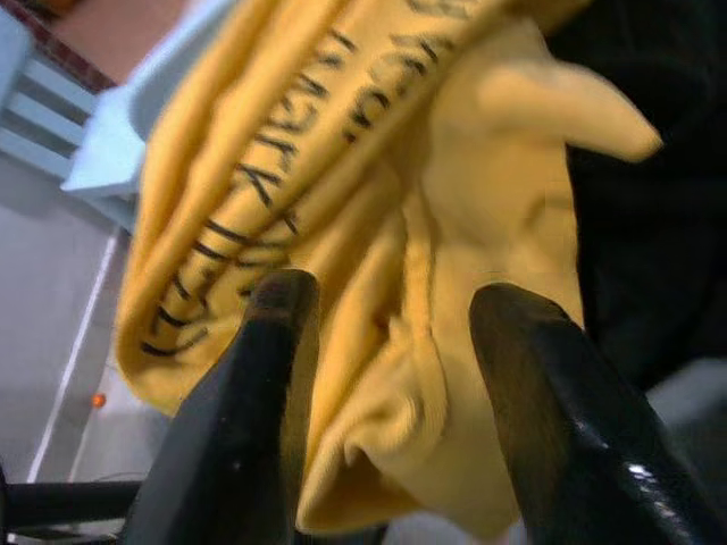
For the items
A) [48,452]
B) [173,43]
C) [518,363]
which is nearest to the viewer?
[518,363]

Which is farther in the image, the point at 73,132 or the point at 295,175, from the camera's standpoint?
the point at 73,132

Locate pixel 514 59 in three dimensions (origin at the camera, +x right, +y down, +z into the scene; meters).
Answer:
(0.056, -0.079, 0.172)

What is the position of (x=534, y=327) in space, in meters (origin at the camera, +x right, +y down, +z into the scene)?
(0.028, 0.009, 0.074)

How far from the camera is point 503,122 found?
6.81 inches

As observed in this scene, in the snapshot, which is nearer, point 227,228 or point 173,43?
point 227,228

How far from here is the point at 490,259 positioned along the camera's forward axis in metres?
0.179

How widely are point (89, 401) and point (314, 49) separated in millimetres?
1181

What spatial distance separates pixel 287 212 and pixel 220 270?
1.26 inches

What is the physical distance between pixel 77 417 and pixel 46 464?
109 millimetres

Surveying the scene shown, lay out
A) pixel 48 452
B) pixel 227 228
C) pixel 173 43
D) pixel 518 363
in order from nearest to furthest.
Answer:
pixel 518 363, pixel 227 228, pixel 173 43, pixel 48 452

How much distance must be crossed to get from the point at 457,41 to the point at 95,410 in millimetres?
1220

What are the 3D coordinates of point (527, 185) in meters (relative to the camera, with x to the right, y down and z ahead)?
(0.063, -0.033, 0.177)

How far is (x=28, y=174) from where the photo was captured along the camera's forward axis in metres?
1.022

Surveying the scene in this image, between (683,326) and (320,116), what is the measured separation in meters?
0.156

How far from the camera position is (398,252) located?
17.7 centimetres

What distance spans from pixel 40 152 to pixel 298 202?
1.093m

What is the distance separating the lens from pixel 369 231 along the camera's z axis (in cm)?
17.9

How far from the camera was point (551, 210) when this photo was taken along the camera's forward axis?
0.586 ft

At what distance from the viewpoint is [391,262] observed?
0.175 m

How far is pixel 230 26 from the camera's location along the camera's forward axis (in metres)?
0.212

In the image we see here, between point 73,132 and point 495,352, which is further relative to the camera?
point 73,132

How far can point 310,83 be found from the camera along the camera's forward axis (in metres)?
0.176
